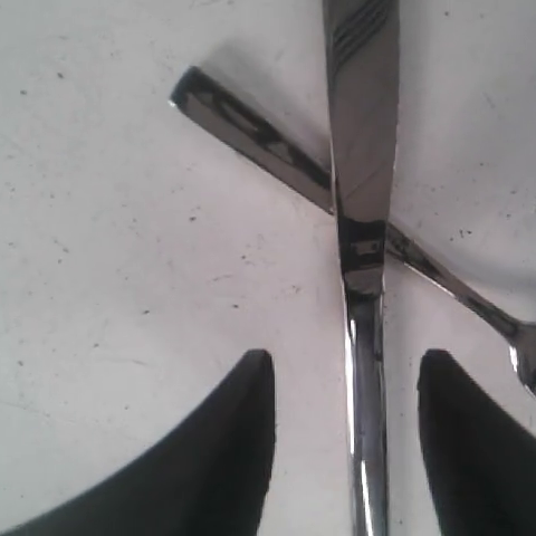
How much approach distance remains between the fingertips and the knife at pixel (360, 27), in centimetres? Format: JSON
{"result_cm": 3}
